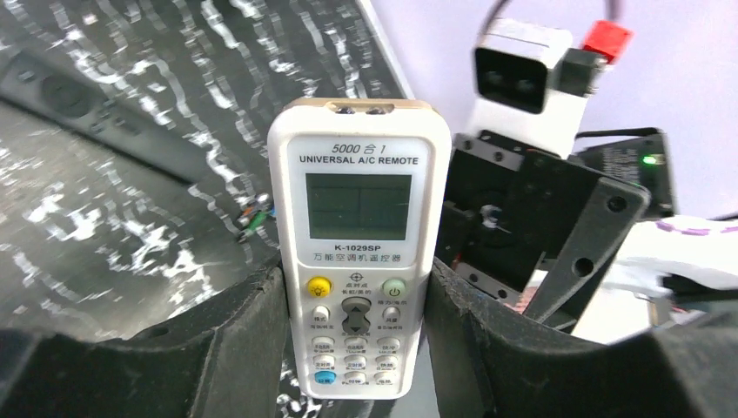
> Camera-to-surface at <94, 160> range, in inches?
~11.8 inches
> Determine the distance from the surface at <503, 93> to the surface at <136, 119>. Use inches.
~11.9 inches
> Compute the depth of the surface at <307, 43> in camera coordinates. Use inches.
~20.1 inches
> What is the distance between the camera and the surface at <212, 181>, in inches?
~14.9 inches
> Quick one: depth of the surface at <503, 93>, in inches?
~8.1 inches
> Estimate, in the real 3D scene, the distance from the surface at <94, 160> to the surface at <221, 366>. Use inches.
~11.9 inches
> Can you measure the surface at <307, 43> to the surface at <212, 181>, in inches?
~9.9 inches
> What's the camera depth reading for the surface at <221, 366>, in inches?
~2.9 inches
